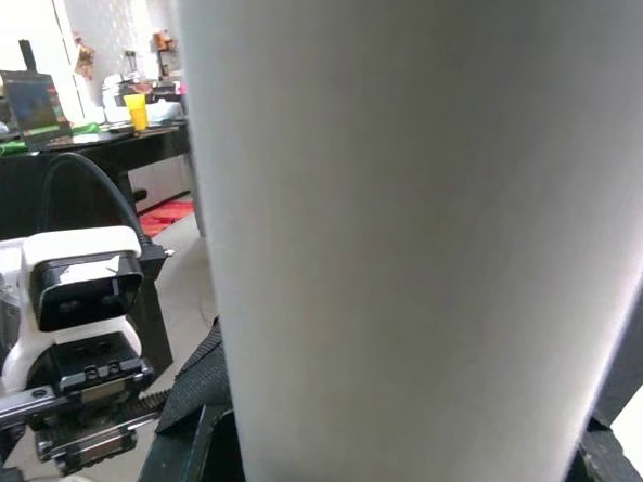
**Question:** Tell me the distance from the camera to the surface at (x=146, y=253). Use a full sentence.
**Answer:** Relative to the camera, the surface at (x=146, y=253) sits at a depth of 0.236 m.

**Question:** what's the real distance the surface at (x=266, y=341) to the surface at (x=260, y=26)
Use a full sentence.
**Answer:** The straight-line distance between the surface at (x=266, y=341) and the surface at (x=260, y=26) is 0.036 m.

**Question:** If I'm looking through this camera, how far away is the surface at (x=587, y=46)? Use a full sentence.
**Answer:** Along the camera's viewing axis, the surface at (x=587, y=46) is 0.039 m out.

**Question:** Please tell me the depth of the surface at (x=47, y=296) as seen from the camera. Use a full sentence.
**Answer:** The photo places the surface at (x=47, y=296) at a depth of 0.200 m.

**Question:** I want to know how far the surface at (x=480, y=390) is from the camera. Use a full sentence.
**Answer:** The surface at (x=480, y=390) appears at a camera distance of 0.051 m.

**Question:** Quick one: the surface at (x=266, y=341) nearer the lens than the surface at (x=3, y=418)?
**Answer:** yes

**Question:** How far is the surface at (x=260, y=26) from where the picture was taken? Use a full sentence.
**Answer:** The range from the camera to the surface at (x=260, y=26) is 0.042 m.

